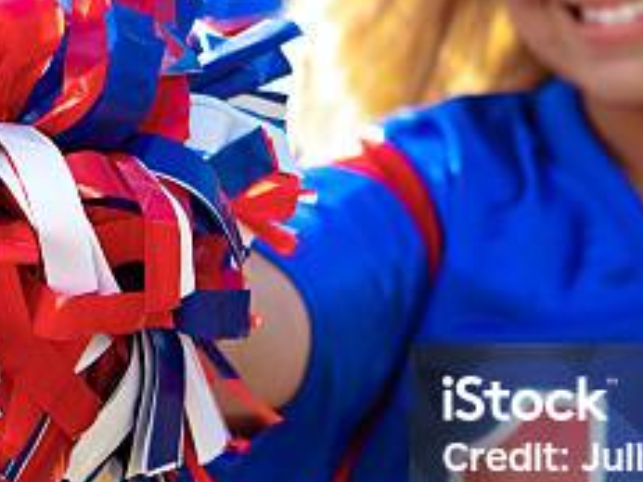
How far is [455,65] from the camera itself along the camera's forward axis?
2522mm

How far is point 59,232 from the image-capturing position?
151cm

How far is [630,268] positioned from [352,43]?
543 mm

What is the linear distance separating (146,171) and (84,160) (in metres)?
0.05

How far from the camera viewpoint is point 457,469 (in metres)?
2.10

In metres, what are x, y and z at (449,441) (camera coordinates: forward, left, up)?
(2.10, -0.11, -0.17)

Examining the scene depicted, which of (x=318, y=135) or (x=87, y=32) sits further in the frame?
(x=318, y=135)

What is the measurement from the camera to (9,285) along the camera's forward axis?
1.53 metres

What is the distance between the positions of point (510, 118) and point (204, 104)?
0.67 metres

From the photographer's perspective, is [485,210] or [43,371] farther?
[485,210]

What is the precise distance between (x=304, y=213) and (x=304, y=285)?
0.09m

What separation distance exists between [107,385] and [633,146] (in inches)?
31.6

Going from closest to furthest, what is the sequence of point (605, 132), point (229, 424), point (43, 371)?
point (43, 371), point (229, 424), point (605, 132)

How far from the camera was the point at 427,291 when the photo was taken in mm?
2121

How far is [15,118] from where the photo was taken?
157 centimetres

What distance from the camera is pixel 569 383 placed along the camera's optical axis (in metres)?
2.12

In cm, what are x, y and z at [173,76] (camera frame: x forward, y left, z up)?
(165, 10, 11)

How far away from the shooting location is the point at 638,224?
85.2 inches

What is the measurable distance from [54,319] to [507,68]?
41.3 inches

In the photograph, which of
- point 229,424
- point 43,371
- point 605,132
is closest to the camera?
point 43,371

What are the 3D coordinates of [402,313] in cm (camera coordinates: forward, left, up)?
(209, -7, -6)

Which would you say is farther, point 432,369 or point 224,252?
point 432,369

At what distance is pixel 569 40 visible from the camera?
2.25m
